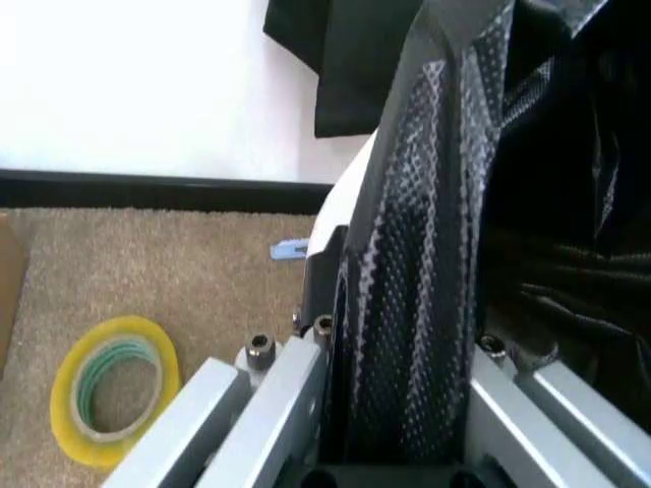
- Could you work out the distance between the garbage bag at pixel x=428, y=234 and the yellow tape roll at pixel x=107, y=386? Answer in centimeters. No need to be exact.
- ~44 centimeters
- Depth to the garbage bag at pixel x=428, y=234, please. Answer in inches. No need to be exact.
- ~3 inches
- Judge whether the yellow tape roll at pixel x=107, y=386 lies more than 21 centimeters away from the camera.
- yep
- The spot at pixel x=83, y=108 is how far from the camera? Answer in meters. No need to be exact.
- ~0.38 meters
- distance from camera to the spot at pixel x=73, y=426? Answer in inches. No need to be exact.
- ~13 inches
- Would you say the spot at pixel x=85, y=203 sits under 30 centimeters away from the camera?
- nope
